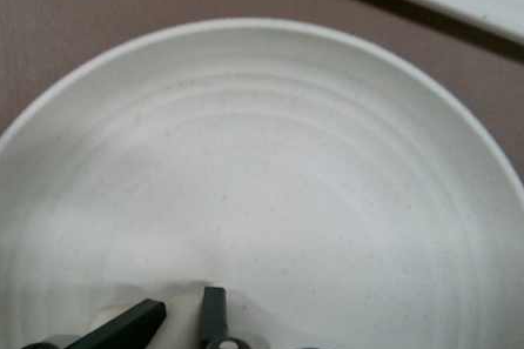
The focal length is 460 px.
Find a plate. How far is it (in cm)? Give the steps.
Location: (276, 161)
Edges: (245, 331), (300, 23)
Span in pixels = sqrt((300 - 245)**2 + (331 - 23)**2) = 313 px
True span ~ 10.9 cm
Distance from the camera = focal length * true span / span in pixels = 460 * 10.9 / 313 = 16.0 cm
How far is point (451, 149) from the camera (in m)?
0.155
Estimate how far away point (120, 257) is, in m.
0.163
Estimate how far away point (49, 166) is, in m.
0.156
